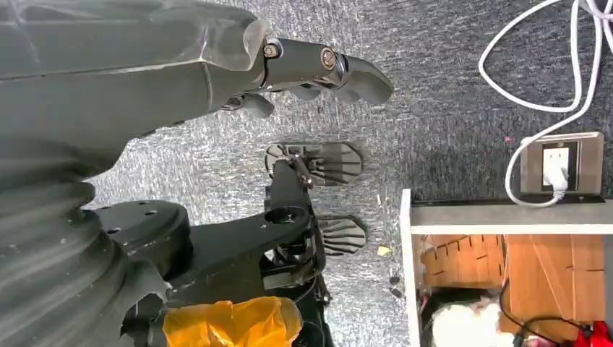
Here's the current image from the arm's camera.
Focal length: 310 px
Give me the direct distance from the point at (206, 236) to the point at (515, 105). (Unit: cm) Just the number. 57.1
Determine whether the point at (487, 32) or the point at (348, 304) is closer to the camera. point at (487, 32)
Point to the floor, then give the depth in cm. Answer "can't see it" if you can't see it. (434, 87), 59.9 cm
